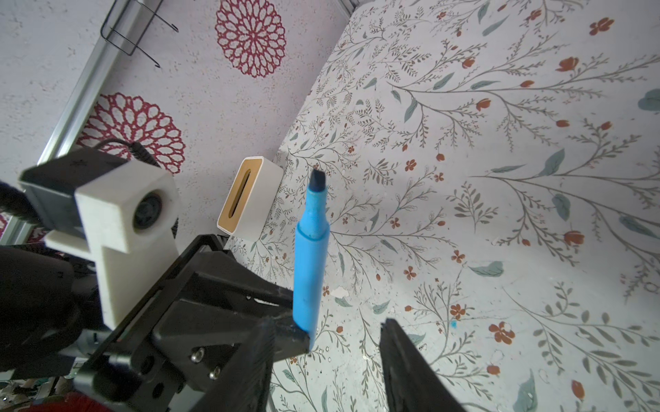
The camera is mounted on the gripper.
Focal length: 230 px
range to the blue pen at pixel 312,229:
9 cm
